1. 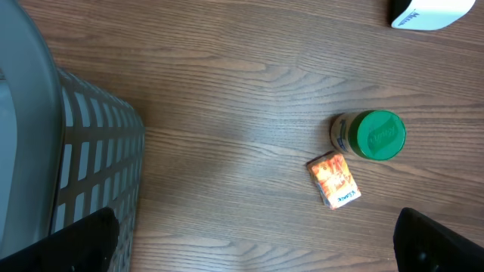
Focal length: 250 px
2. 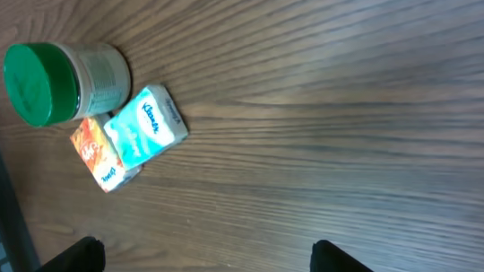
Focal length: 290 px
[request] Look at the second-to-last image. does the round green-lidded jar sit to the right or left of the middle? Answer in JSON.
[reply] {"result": "right"}
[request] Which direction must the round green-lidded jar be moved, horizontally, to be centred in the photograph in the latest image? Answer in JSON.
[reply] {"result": "right"}
